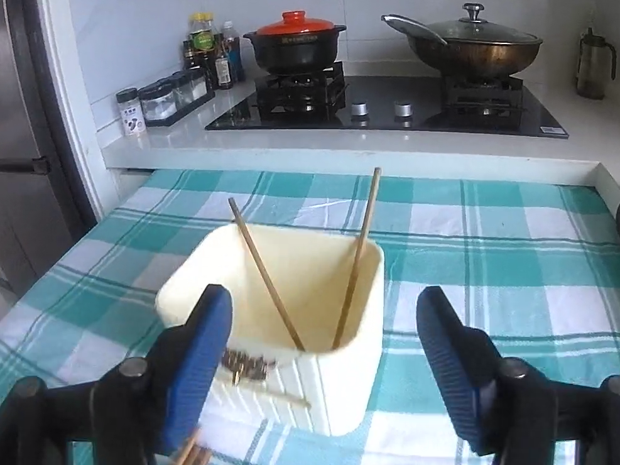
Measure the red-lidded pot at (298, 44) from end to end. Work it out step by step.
Actual size ~ 20.4 cm
Opposite edges: (253, 47), (338, 36)
Apparent size = sqrt((338 - 253)**2 + (47 - 36)**2) = 86 px
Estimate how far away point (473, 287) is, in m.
0.419
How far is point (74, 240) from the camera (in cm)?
91.4
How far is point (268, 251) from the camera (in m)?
0.351
